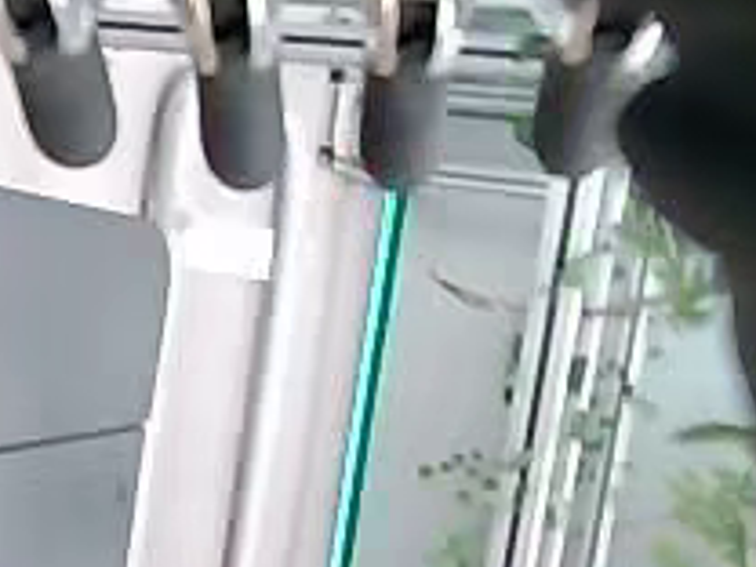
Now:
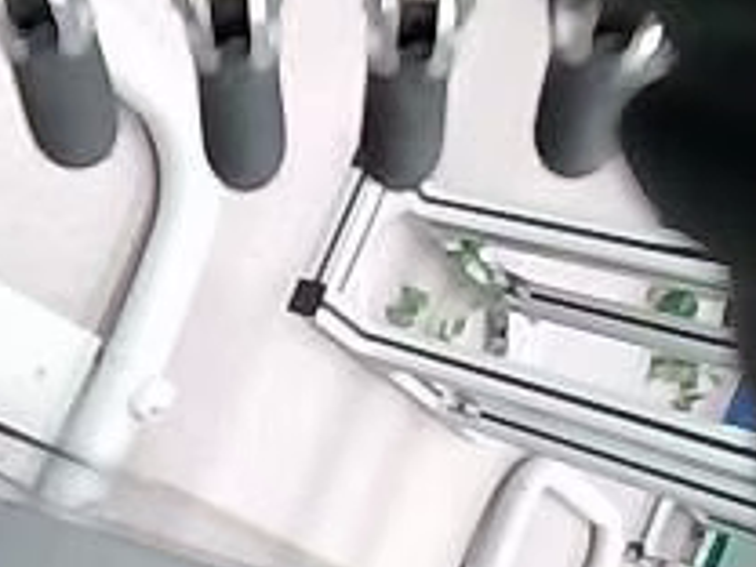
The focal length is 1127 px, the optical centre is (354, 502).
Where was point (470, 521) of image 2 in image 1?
[138, 150]
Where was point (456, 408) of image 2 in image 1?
hidden
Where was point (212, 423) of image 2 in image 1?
out of view
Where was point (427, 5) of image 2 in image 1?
on the gripper
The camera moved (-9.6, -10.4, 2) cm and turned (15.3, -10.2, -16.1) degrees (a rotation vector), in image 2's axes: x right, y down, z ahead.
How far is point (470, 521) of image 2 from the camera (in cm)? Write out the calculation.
In image 1: (138, 150)
Lens distortion: small
Corrected for the turn = (138, 150) rotated by (-15.3, 10.2, 16.1) degrees = (404, 445)
Disparity in y = 445 − 521 = -76 px
Pixels from centre = 445 − 502 = -57 px
Depth = (focal length × move down − pixels from centre × move ahead) / disparity = (1127 × (-10.4) − (-57) × 2) / (-76) = (-11720.8 − (-114)) / (-76) = -11606.8 / (-76) = 152.7 cm
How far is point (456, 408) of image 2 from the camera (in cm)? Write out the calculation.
In image 1: hidden, so can't triangulate
Depth by eye ≈ 134.0 cm
